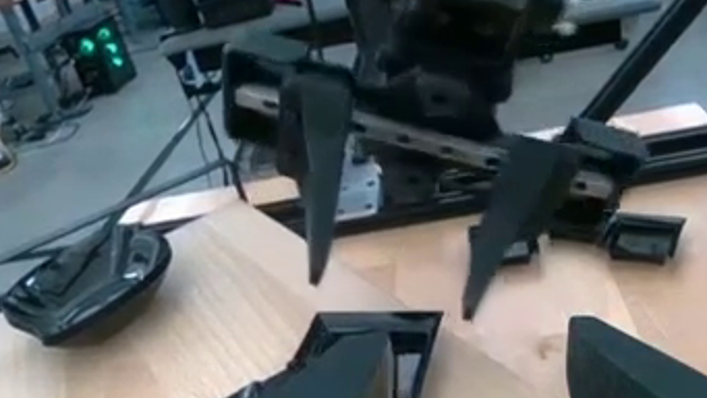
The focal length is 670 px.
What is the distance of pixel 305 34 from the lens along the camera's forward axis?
1.050 metres

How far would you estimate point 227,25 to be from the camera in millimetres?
1084

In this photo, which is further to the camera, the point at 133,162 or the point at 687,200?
the point at 133,162

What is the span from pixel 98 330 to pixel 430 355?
0.603ft

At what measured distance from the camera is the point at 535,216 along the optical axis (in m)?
0.276

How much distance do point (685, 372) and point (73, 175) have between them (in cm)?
371.6

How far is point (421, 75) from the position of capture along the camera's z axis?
11.27 inches

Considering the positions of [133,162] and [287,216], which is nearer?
[287,216]

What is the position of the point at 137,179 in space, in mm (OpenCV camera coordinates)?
(-1002, -89, 3247)

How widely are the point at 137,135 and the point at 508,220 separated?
12.343 feet

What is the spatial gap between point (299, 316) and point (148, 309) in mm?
97

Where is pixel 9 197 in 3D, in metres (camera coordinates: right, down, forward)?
(-1.669, -0.001, 3.414)

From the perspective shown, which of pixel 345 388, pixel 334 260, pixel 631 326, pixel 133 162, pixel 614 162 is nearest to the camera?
pixel 345 388

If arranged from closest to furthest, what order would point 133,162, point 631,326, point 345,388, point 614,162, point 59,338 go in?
1. point 345,388
2. point 614,162
3. point 59,338
4. point 631,326
5. point 133,162

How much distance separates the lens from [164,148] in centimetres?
350.7

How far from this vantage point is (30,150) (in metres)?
4.002

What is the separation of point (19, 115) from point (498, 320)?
4129mm

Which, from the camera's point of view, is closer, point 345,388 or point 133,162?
point 345,388

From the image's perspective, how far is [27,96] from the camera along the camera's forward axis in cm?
419.9

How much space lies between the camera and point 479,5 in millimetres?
254

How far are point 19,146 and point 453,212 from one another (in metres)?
3.949

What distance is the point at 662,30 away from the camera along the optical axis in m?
0.594

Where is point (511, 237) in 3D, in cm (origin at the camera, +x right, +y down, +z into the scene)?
(6.2, 1.5, 26.0)
